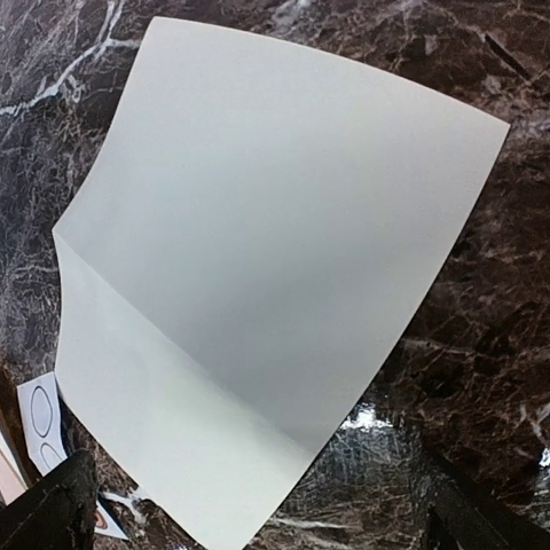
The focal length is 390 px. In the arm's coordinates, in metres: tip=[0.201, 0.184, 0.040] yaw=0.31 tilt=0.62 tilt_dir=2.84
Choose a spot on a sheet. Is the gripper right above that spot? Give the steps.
Sheet: at (261, 224)
Where the gripper would land: (304, 425)
Offset right in the image ≈ -0.016 m
Offset up in the image ≈ 0.065 m
Image right, in the arm's axes = (cos(yaw), sin(yaw)) = (cos(0.31), sin(0.31)) = (0.952, 0.305)
Image up, in the arm's axes = (-sin(yaw), cos(yaw)) = (-0.305, 0.952)
Move = offset right × image right + offset up × image up = -0.016 × (0.952, 0.305) + 0.065 × (-0.305, 0.952) = (-0.035, 0.057) m
New position = tip + move = (0.201, 0.184) + (-0.035, 0.057) = (0.166, 0.241) m
Distance to move = √((-0.035)² + 0.057²) = 0.067 m
Lined up (within 0.02 m)? 0.067 ≥ 0.02, so no
